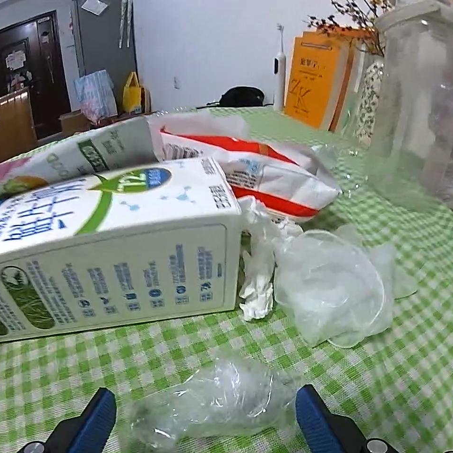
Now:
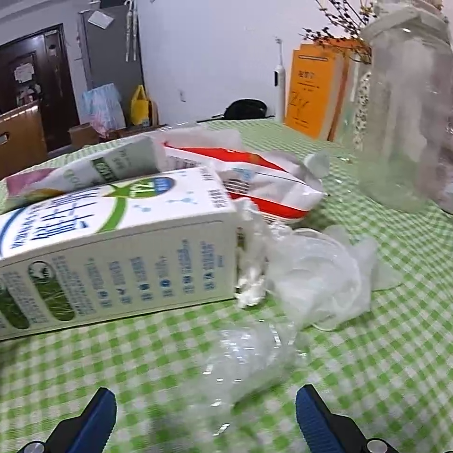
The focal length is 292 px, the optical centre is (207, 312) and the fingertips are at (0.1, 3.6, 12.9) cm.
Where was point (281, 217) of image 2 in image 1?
[291, 215]
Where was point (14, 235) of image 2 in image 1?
out of view
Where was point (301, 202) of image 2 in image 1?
[313, 200]
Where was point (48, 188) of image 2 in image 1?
[29, 175]
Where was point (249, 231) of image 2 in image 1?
[256, 234]
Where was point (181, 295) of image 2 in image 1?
[173, 306]
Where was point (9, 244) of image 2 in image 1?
out of view
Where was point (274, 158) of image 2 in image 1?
[284, 149]
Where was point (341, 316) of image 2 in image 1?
[361, 333]
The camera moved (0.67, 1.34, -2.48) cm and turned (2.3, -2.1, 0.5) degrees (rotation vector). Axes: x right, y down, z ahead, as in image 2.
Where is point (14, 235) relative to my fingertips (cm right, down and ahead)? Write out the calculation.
In image 1: out of view, so can't triangulate
Depth by eye ~ 15.3 cm
Right of the camera ~ -12.5 cm
Down from the camera ~ -5.0 cm
Offset = (right, down, depth) - fingertips = (-12.5, -5.0, 15.3) - (0.1, 3.6, 12.9) = (-12.6, -8.6, 2.4) cm
Is that point where the fingertips would close? no
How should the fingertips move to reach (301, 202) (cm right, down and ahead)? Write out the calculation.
In image 1: (313, 200)
Lens distortion: large, but it has little effect on this depth
Without the rotation = (313, 200) rotated by (-2.3, 2.1, -0.5) degrees = (323, 211)
Parallax in x = 323 - 301 = 22 px
Pixels from centre = 323 - 207 = 116 px
Depth = (focal length * move right - pixels from centre * move ahead) / parallax = (292 * 0.67 - 116 * (-2.48)) / 22 = (195.64 - (-287.68)) / 22 = 483.32 / 22 = 22.0 cm
Right of the camera ~ 7.7 cm
Down from the camera ~ -9.0 cm
Offset = (right, down, depth) - fingertips = (7.7, -9.0, 22.0) - (0.1, 3.6, 12.9) = (7.6, -12.6, 9.1) cm
Is that point where the fingertips would close? no
